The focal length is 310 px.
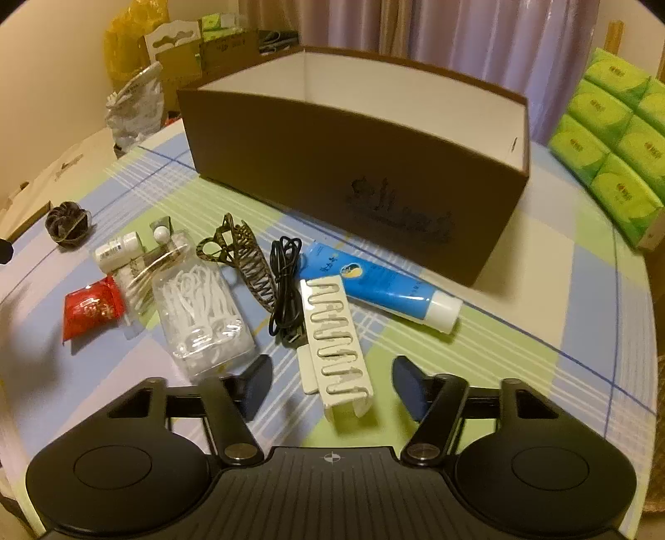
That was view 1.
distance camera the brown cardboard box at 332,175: 0.242 metres
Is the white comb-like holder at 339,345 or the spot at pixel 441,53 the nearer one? The white comb-like holder at 339,345
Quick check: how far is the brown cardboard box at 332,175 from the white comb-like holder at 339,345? 0.142 metres
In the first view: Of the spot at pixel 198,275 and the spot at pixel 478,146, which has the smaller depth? The spot at pixel 198,275
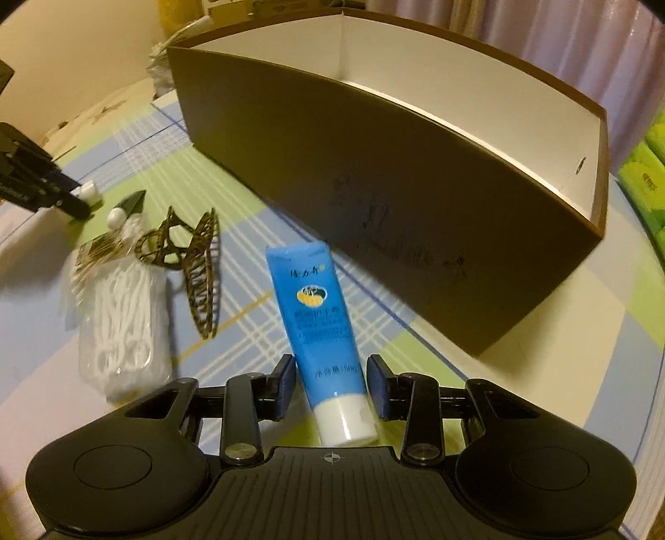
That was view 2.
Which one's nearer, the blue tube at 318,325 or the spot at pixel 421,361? The blue tube at 318,325
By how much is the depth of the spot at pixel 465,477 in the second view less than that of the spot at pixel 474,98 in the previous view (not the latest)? 0.273 metres
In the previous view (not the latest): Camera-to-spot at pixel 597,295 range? 0.249 metres
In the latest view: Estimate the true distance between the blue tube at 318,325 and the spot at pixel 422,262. 0.062 metres
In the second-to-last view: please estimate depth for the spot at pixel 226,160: 0.299 metres
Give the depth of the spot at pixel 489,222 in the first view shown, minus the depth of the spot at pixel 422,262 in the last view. 0.039 metres
